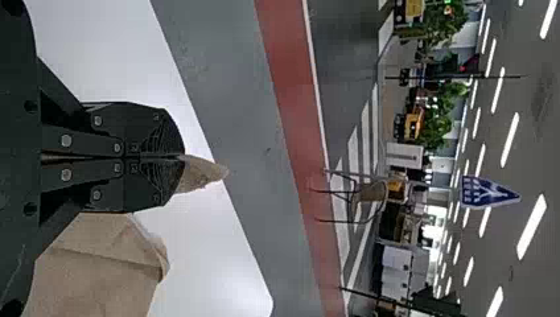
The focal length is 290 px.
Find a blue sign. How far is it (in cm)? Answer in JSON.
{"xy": [485, 194], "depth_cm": 288.3}
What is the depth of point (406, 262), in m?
8.062
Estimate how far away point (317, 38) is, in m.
3.108
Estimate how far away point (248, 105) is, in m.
2.080
